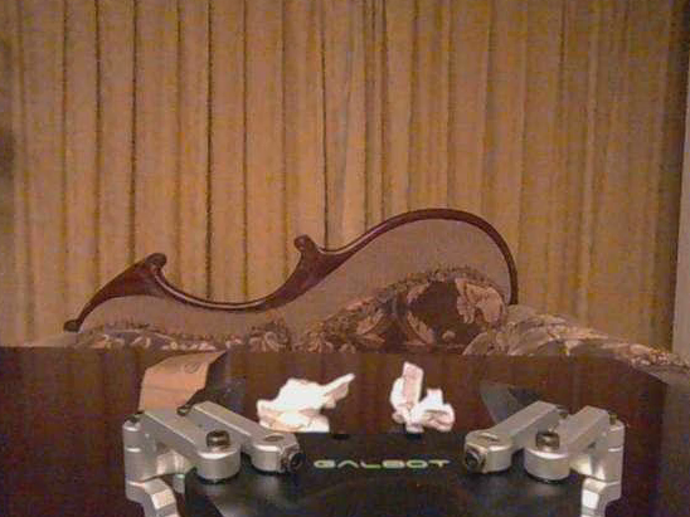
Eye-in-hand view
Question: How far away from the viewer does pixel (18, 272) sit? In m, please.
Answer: 2.33 meters.

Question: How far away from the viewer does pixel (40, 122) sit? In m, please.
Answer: 2.31 meters.

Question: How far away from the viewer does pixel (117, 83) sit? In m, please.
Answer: 2.31 meters.

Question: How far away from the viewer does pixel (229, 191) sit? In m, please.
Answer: 2.35 meters.

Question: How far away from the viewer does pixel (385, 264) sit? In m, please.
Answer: 1.78 meters.

